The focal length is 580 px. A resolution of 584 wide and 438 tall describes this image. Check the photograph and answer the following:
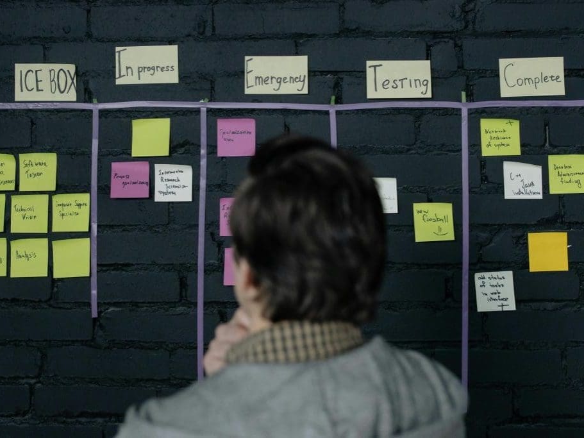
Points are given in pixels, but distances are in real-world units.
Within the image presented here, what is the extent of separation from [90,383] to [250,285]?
3.22 ft

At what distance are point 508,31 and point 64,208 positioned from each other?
1307mm

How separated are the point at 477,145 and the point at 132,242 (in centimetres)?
98

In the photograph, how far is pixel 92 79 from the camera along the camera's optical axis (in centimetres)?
160

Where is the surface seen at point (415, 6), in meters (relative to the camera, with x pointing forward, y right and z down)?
(1.60, 0.34, -0.58)

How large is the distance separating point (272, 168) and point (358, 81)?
896 mm

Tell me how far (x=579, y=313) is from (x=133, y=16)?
146 cm

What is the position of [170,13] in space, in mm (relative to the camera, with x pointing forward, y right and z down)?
(1598, -332, -561)

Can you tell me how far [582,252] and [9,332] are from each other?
1.58 metres

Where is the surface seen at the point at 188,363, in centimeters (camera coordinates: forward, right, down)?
(159, -28, 39)

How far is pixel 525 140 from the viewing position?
160 cm

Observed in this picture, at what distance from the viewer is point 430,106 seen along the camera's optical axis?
5.23 feet

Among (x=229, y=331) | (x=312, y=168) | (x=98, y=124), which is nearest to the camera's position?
(x=312, y=168)

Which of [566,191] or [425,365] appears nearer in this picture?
[425,365]

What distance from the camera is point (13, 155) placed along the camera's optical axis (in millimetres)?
1600

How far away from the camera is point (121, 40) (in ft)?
5.25

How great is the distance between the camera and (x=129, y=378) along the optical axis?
1594 mm

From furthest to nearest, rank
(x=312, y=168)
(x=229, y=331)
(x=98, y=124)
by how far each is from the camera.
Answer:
(x=98, y=124) > (x=229, y=331) > (x=312, y=168)

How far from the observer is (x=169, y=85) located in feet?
5.23

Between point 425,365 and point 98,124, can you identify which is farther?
point 98,124

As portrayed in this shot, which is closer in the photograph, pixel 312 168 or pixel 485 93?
pixel 312 168

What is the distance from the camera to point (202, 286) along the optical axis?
159cm

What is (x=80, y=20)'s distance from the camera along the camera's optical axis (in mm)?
1601
